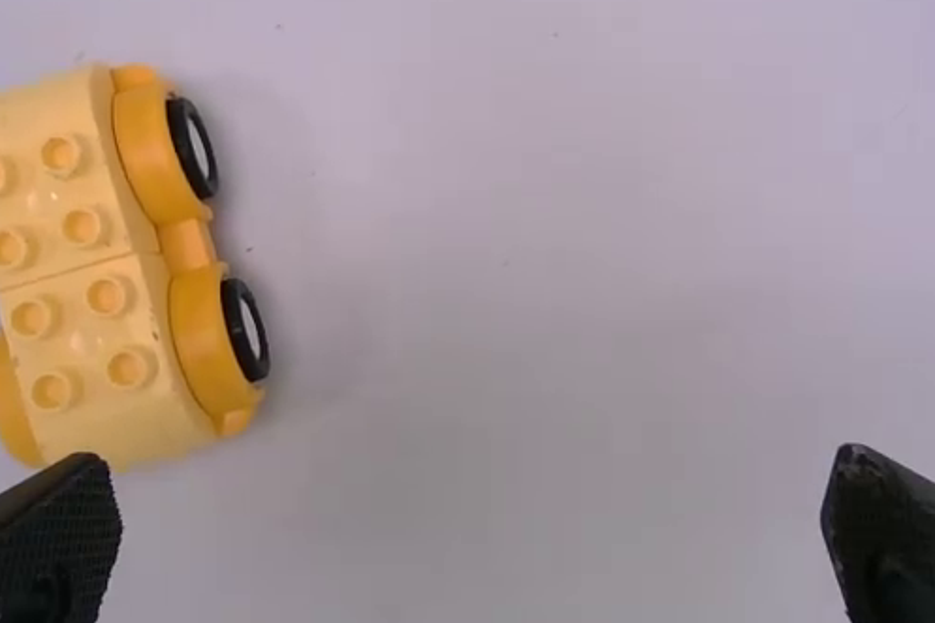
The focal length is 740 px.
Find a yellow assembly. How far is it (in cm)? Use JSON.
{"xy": [70, 183], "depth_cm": 15.8}
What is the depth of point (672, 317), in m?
0.207
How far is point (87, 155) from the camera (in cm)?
15.8
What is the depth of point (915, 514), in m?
0.076
